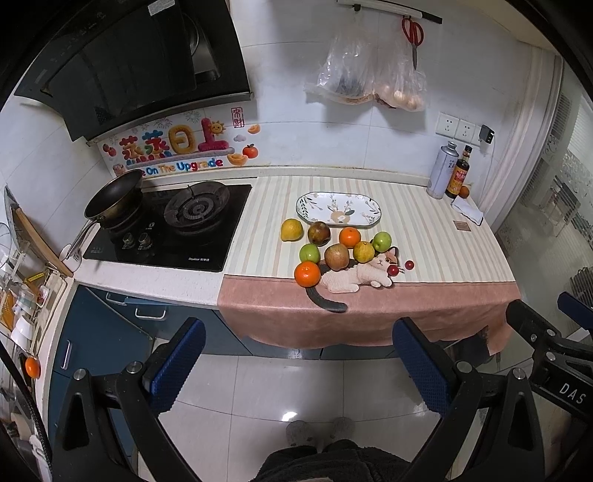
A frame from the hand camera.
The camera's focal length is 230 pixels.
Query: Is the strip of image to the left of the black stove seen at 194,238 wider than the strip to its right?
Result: no
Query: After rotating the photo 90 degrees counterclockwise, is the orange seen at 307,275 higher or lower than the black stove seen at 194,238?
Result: higher
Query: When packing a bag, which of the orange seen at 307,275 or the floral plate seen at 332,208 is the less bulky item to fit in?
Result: the orange
